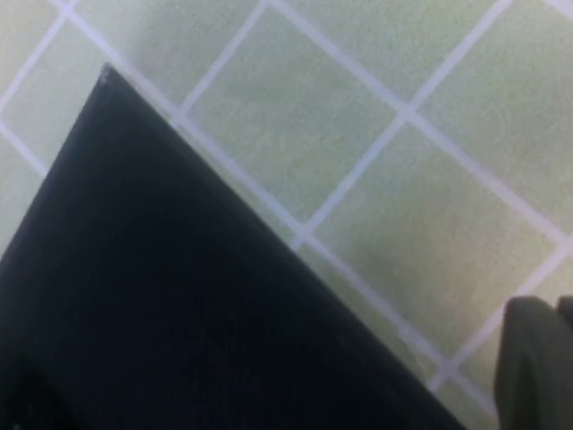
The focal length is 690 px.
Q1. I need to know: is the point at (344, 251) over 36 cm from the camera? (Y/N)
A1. N

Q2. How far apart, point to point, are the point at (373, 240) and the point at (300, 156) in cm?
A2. 3.1 cm

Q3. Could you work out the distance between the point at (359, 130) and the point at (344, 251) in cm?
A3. 3.3 cm

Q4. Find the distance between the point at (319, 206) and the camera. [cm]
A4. 19.1 cm

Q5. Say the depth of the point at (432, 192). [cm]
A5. 18.0 cm

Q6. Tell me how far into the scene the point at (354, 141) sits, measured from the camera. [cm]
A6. 18.8 cm

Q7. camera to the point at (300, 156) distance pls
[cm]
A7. 19.3 cm

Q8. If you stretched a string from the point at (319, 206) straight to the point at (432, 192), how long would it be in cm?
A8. 3.1 cm

